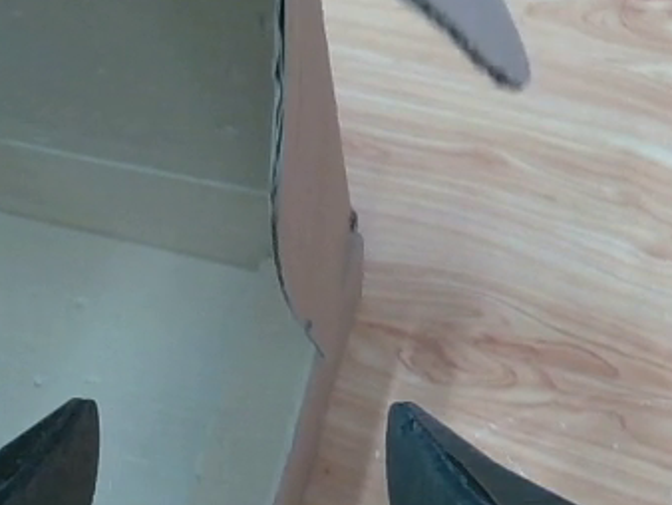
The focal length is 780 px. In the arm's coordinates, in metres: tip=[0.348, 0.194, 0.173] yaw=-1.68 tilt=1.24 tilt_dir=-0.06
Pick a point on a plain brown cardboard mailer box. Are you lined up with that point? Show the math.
Plain brown cardboard mailer box: pixel (2, 92)
Spot straight below the gripper: (265, 489)
Error right in the image: about -0.081 m
Error up in the image: about 0.123 m
Image right, in the arm's axes = (cos(yaw), sin(yaw)) = (cos(-1.68), sin(-1.68)) = (-0.109, -0.994)
Image up, in the arm's axes = (-sin(yaw), cos(yaw)) = (0.994, -0.109)
Move = error right * image right + error up * image up = -0.081 * (-0.109, -0.994) + 0.123 * (0.994, -0.109) = (0.131, 0.067) m
Target = tip + move = (0.348, 0.194) + (0.131, 0.067) = (0.479, 0.261) m
Distance to move = sqrt(0.131^2 + 0.067^2) = 0.147 m
Lined up (within 0.02 m)? 0.147 >= 0.02, so no
